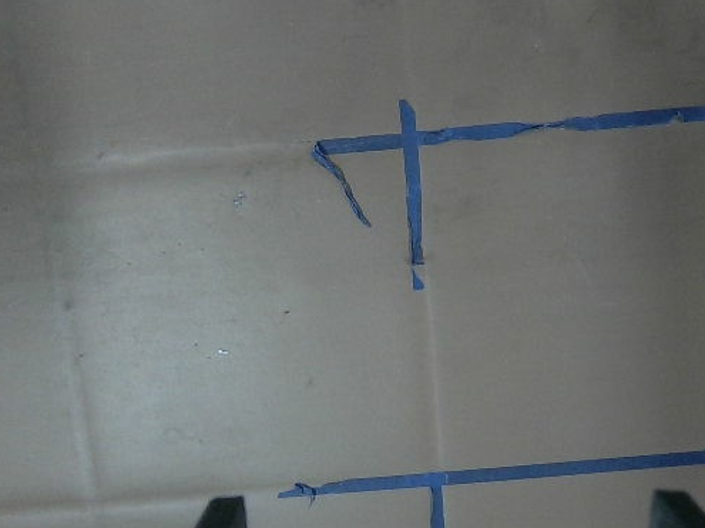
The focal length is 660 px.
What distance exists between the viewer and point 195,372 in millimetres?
471

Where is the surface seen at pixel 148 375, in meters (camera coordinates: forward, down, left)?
(0.473, 0.078, 0.142)

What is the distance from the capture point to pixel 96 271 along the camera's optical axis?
46.5 centimetres

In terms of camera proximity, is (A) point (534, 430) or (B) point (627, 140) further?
(A) point (534, 430)

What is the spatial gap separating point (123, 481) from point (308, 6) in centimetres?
35.5

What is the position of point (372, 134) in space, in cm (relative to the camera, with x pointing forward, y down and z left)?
(44.0, -8.7, -1.3)

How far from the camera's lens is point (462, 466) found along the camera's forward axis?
18.41 inches

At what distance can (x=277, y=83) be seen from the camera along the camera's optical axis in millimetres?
440

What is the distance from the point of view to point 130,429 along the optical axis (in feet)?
1.572

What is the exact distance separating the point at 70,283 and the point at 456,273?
26.5 centimetres

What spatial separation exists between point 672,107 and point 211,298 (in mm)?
338

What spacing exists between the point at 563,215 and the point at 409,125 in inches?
4.75

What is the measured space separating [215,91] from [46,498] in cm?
31.6

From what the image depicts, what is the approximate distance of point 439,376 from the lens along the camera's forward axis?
1.508 ft

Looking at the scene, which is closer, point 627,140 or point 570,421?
point 627,140

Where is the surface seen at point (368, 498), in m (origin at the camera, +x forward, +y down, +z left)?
(0.475, 0.170, -0.011)

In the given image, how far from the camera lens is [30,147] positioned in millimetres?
456

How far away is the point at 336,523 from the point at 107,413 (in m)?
0.181

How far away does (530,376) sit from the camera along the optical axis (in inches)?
17.93

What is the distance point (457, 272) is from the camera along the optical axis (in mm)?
449

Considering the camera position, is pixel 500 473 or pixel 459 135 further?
pixel 500 473
